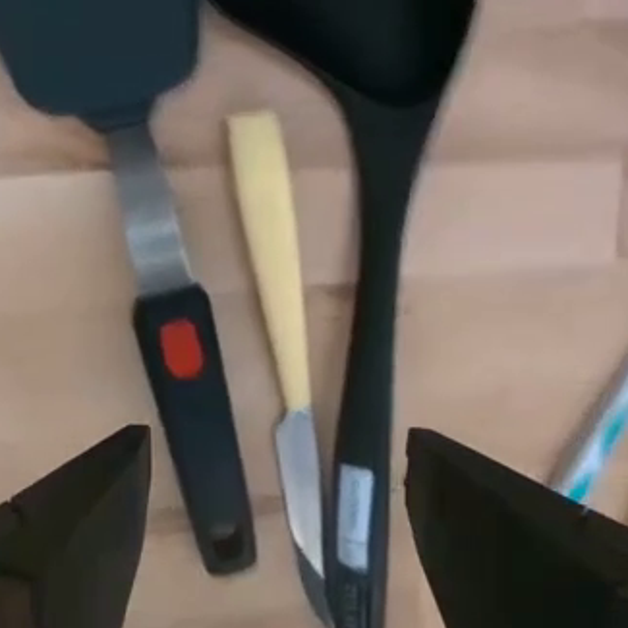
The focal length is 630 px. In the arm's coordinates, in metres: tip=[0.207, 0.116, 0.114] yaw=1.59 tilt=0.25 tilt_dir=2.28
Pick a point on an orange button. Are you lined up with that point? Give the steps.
Orange button: at (180, 335)
Where the gripper would land: (201, 341)
Offset right in the picture: about -0.007 m
Offset up in the picture: about 0.003 m
Picture right, in the arm's axes = (cos(yaw), sin(yaw)) = (cos(1.59), sin(1.59)) = (-0.019, 1.000)
Picture up, in the arm's axes = (-sin(yaw), cos(yaw)) = (-1.000, -0.019)
Move = offset right * picture right + offset up * picture up = -0.007 * (-0.019, 1.000) + 0.003 * (-1.000, -0.019) = (-0.003, -0.007) m
Goal = tip + move = (0.207, 0.116) + (-0.003, -0.007) = (0.204, 0.109) m
Length of the move = sqrt((-0.003)^2 + (-0.007)^2) = 0.008 m
Lined up (within 0.02 m)? 0.008 < 0.02, so yes
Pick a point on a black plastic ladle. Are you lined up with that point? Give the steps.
Black plastic ladle: at (377, 43)
Where the gripper would land: (201, 341)
Offset right in the picture: about 0.060 m
Offset up in the picture: about 0.097 m
Picture right, in the arm's axes = (cos(yaw), sin(yaw)) = (cos(1.59), sin(1.59)) = (-0.019, 1.000)
Picture up, in the arm's axes = (-sin(yaw), cos(yaw)) = (-1.000, -0.019)
Move = offset right * picture right + offset up * picture up = 0.060 * (-0.019, 1.000) + 0.097 * (-1.000, -0.019) = (-0.098, 0.058) m
Goal = tip + move = (0.207, 0.116) + (-0.098, 0.058) = (0.109, 0.174) m
Length of the move = sqrt((-0.098)^2 + 0.058^2) = 0.114 m
Lined up (within 0.02 m)? 0.114 >= 0.02, so no
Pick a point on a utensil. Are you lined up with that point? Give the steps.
Utensil: at (257, 145)
Where the gripper would land: (201, 341)
Offset right in the picture: about 0.022 m
Offset up in the picture: about 0.065 m
Picture right, in the arm's axes = (cos(yaw), sin(yaw)) = (cos(1.59), sin(1.59)) = (-0.019, 1.000)
Picture up, in the arm's axes = (-sin(yaw), cos(yaw)) = (-1.000, -0.019)
Move = offset right * picture right + offset up * picture up = 0.022 * (-0.019, 1.000) + 0.065 * (-1.000, -0.019) = (-0.065, 0.021) m
Goal = tip + move = (0.207, 0.116) + (-0.065, 0.021) = (0.142, 0.137) m
Length of the move = sqrt((-0.065)^2 + 0.021^2) = 0.068 m
Lined up (within 0.02 m)? 0.068 >= 0.02, so no
